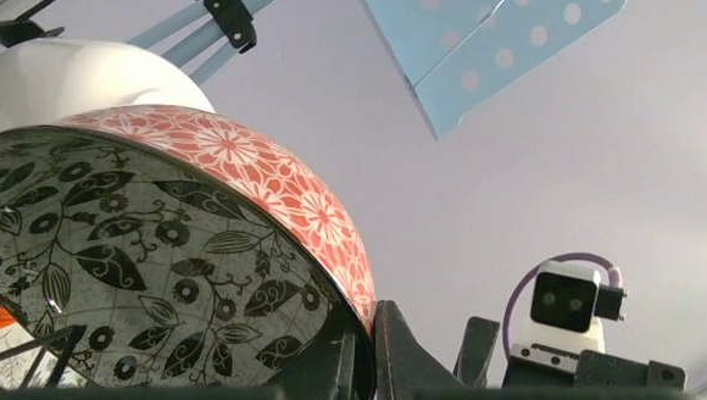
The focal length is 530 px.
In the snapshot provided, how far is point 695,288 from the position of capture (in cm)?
76.2

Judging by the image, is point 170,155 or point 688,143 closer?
point 170,155

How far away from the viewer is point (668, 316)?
767 mm

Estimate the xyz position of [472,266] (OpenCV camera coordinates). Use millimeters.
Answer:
(171, 96, 743)

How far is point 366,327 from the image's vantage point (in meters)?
0.116

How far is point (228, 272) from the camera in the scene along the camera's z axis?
0.184 meters

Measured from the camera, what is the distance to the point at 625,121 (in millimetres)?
718

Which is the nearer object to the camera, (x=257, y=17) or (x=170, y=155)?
(x=170, y=155)

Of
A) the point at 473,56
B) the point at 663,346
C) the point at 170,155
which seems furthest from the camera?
the point at 663,346

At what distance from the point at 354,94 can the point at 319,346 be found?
0.621 metres

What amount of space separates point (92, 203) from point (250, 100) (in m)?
0.550

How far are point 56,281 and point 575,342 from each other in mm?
314

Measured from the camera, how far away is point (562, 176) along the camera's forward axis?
72.8 cm

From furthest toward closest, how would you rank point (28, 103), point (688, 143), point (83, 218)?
point (688, 143), point (28, 103), point (83, 218)

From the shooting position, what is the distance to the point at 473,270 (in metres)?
0.744

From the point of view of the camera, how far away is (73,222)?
0.535ft

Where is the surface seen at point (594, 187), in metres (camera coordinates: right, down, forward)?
(0.343, -0.018, 0.732)

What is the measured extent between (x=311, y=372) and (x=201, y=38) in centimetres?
46.9

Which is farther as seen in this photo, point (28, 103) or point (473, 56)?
point (473, 56)

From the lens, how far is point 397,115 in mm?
706

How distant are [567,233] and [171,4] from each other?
24.37 inches

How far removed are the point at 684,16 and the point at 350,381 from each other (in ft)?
2.644

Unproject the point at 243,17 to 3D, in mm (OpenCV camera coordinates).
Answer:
(-102, -169, 506)
